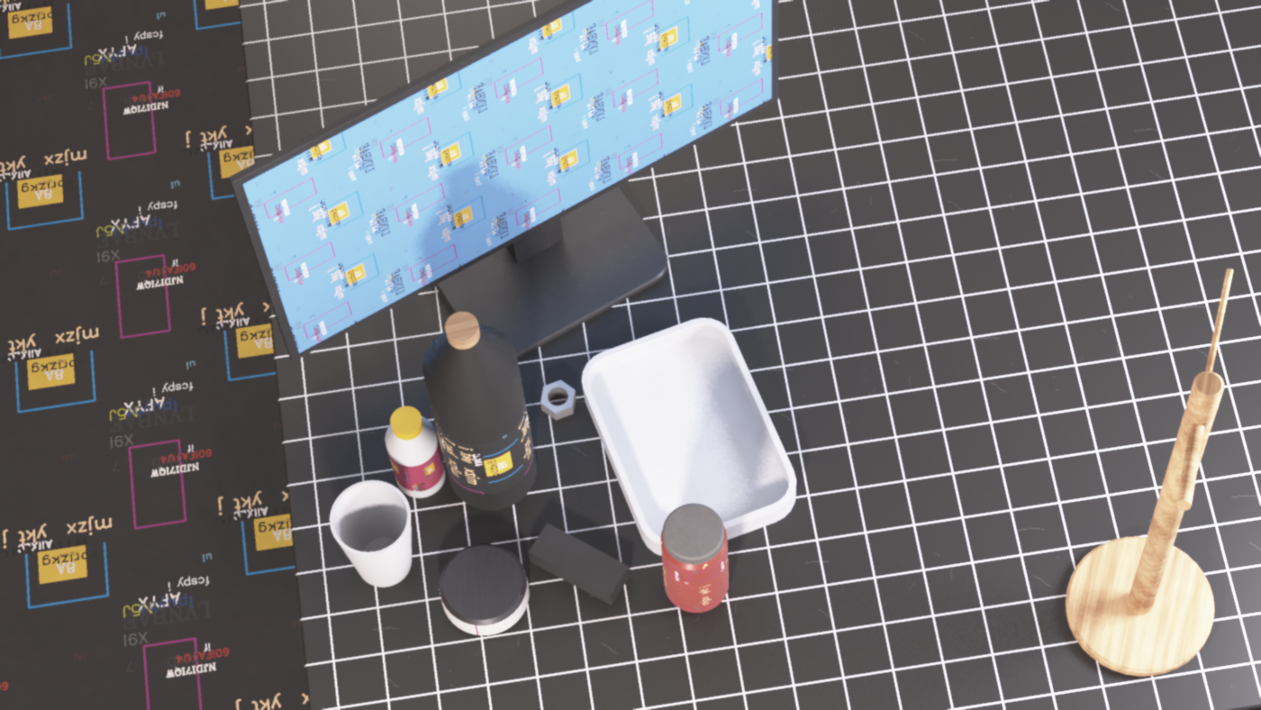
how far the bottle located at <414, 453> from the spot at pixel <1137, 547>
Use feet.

2

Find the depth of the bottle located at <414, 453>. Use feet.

9

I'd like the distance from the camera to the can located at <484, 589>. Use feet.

9

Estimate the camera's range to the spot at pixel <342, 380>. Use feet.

9

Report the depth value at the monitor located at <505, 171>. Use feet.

9

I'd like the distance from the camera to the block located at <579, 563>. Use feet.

9

